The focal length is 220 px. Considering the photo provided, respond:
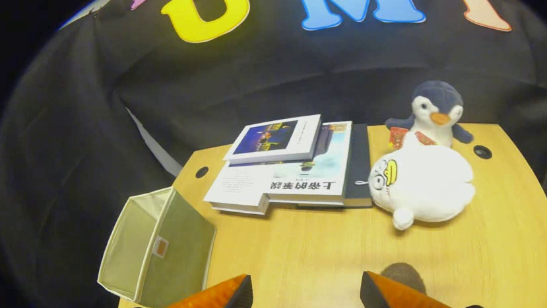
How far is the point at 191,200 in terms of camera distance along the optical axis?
66.1cm

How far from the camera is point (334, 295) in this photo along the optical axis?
267 millimetres

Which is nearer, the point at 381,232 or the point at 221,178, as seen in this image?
the point at 381,232

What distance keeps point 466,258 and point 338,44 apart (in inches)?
26.32

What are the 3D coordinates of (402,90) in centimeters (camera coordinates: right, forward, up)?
(37.5, 55.4, 24.2)

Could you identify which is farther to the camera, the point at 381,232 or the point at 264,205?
the point at 264,205

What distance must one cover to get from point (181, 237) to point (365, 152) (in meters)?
0.458

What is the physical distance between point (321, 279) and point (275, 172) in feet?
0.888

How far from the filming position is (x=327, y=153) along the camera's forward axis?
466mm

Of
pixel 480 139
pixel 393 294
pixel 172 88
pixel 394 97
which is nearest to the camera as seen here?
pixel 393 294

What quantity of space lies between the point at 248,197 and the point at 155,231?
207 millimetres

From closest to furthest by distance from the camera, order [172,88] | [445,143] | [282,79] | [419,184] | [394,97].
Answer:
[419,184], [445,143], [394,97], [282,79], [172,88]

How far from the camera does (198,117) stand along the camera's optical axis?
873mm

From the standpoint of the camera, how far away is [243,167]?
54.4 centimetres

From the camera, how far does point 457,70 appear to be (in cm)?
41.7

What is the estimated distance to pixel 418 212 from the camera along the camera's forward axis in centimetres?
27.7

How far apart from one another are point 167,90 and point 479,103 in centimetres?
114.7

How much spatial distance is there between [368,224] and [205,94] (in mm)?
750

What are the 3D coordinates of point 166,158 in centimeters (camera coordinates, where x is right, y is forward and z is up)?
(-62.0, 115.4, -0.1)

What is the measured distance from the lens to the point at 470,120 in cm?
48.3

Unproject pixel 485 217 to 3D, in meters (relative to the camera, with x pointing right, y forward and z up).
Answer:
(0.395, 0.243, -0.115)

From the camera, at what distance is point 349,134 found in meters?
0.498

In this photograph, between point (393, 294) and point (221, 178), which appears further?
point (221, 178)
